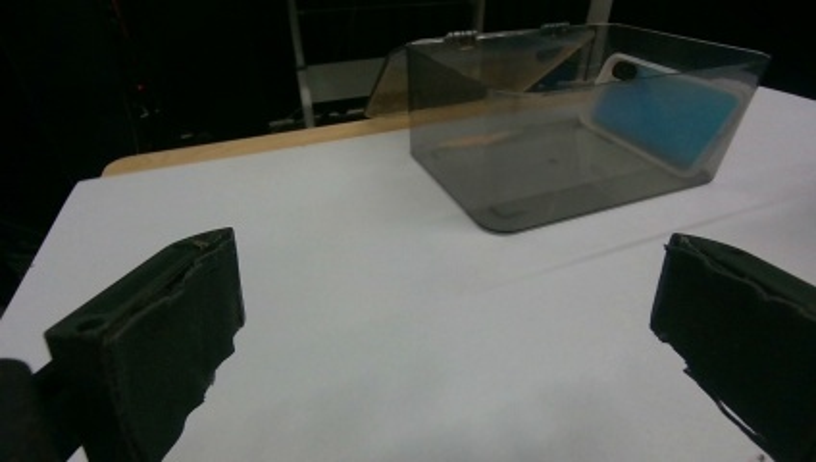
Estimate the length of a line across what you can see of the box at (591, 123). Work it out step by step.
Real span ≈ 25.4 cm
Endpoints: (410, 137), (743, 113)
Span in pixels = √((743 - 410)² + (137 - 113)²) = 334 px
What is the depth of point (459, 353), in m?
0.21
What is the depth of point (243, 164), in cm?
38.5
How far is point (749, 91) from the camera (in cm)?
30.0
